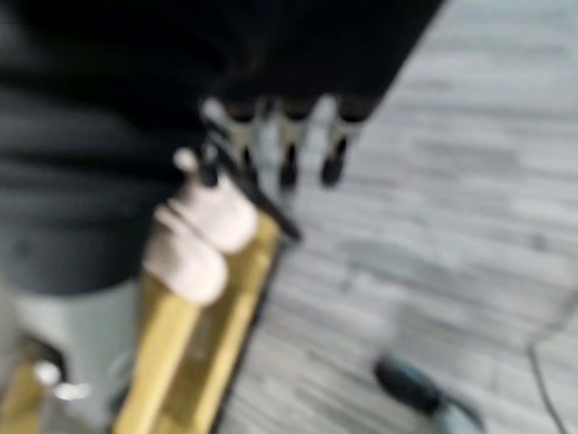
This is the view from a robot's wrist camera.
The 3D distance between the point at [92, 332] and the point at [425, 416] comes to 56 cm.
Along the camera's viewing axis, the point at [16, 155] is 8 cm out.
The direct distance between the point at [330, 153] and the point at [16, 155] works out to 12 cm.
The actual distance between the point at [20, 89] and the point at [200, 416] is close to 69 cm.
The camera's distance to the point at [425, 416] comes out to 50 cm.
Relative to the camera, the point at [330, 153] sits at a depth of 14 cm.
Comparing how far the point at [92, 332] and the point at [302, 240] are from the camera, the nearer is the point at [92, 332].
